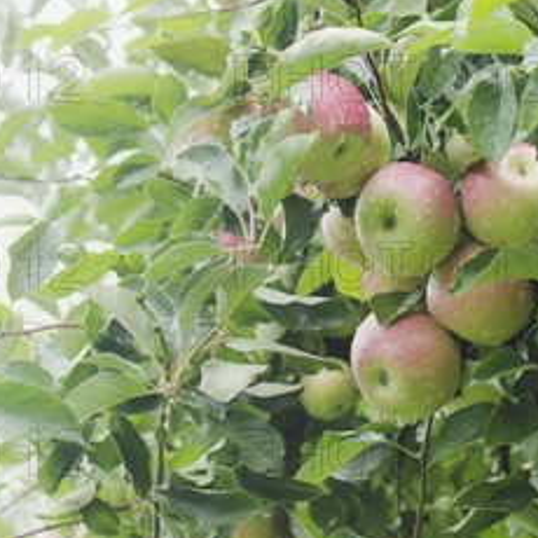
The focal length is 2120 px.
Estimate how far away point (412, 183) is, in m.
1.272
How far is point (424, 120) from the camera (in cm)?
133.4
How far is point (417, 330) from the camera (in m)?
1.322
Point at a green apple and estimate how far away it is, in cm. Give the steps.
Pixel: (408, 221)
Endpoints: (405, 279), (408, 162)
Apparent size = √((408 - 405)² + (279 - 162)²) = 117 px
True size ≈ 7.0 cm
Depth = focal length · true size / apparent size = 2120 · 7.0 / 117 = 126.8 cm
